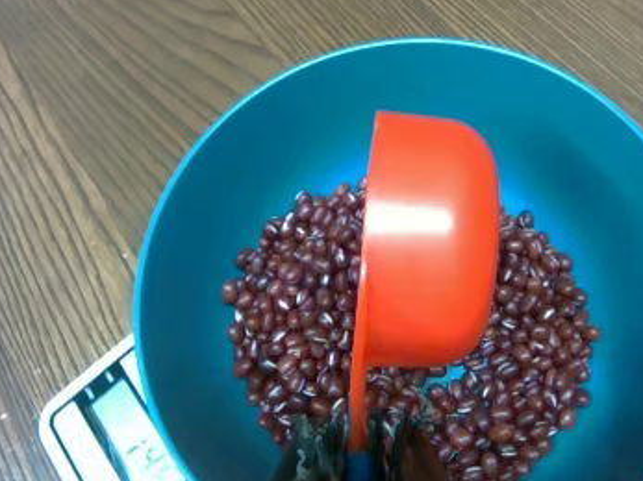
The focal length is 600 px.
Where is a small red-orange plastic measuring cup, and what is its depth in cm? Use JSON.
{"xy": [432, 193], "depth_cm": 11.3}
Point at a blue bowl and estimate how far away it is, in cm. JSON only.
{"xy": [590, 174], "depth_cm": 20.5}
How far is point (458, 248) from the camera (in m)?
0.11
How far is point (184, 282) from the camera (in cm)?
19.7
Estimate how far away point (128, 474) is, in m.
0.24
